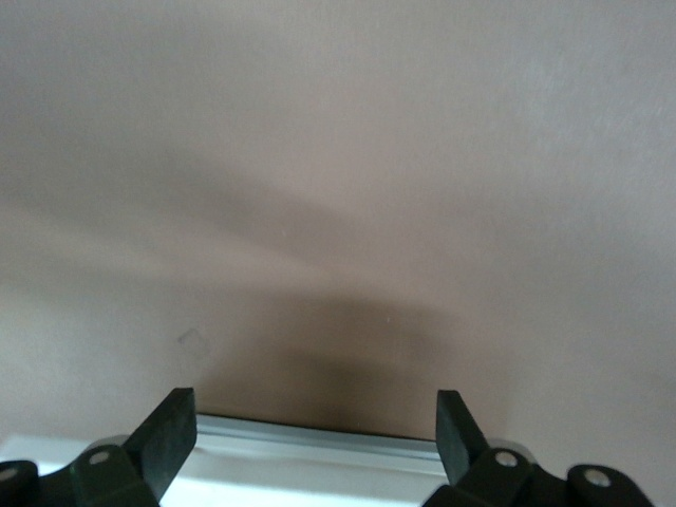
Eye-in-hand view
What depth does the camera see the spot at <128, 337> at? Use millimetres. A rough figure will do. 323 mm
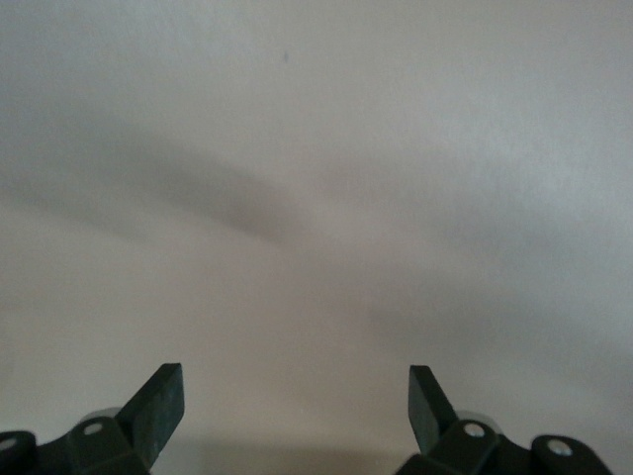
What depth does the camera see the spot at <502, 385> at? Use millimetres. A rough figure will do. 333 mm
